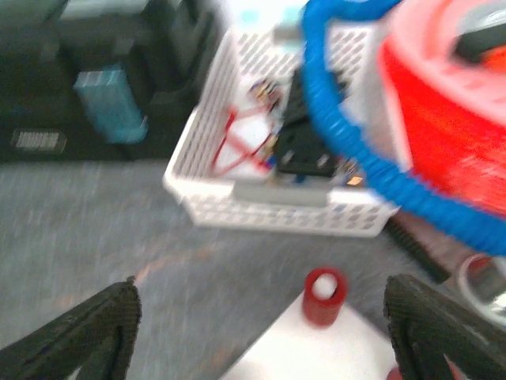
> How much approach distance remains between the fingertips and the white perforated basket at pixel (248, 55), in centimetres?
Looks like 42 centimetres.
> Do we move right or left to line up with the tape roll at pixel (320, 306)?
Right, no doubt.
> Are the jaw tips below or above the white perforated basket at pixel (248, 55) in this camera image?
The jaw tips appear below the white perforated basket at pixel (248, 55) in the camera image.
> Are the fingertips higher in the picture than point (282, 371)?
Yes.
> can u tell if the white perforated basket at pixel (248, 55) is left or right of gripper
Left, as far as I can tell.
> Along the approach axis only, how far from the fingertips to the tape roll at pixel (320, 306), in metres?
Estimated 0.08 metres.
